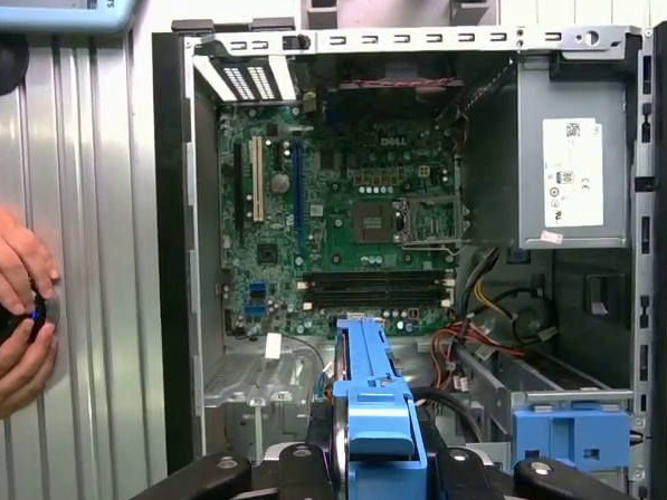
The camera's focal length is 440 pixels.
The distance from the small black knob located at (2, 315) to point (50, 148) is 0.182m.
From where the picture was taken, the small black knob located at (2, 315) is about 0.439m away.
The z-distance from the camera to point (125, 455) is 0.489m.
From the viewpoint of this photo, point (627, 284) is 0.318m away.
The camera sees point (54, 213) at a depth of 0.480m.
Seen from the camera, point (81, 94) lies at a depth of 0.476m.
